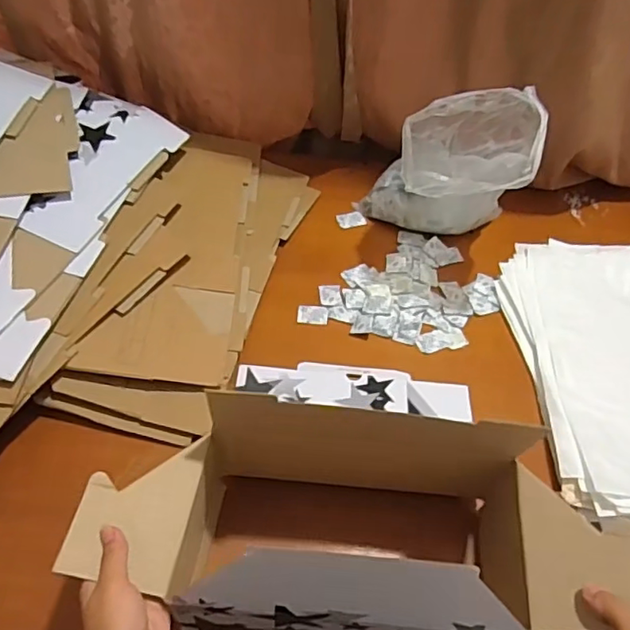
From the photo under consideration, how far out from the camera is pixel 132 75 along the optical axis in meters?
0.869

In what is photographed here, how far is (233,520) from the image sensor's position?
0.594 m

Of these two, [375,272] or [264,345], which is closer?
[264,345]

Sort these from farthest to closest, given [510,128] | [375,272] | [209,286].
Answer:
[375,272] > [209,286] > [510,128]

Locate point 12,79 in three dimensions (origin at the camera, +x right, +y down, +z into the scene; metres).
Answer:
(-0.424, -0.330, 0.799)

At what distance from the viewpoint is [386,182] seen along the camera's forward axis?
33.84 inches

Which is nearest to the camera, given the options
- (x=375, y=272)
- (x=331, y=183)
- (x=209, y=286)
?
(x=209, y=286)

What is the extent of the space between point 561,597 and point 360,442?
0.733 feet

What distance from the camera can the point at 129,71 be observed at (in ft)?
2.837

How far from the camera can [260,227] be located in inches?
32.40

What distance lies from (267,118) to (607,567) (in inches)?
29.91

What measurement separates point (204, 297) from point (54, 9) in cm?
50.0

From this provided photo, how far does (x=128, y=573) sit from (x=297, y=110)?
2.303ft

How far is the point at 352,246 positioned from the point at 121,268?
333mm

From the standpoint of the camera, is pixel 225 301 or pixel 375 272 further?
pixel 375 272

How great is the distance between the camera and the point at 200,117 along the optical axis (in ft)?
2.994

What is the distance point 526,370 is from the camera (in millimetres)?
722

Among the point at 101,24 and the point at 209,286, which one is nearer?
the point at 209,286

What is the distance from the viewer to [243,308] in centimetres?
73.9

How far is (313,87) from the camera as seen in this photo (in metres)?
0.852

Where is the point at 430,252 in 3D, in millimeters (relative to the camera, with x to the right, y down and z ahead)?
(170, -92, 838)

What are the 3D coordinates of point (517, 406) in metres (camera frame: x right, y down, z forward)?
(0.249, 0.112, 0.703)

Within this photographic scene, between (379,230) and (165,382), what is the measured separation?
404mm
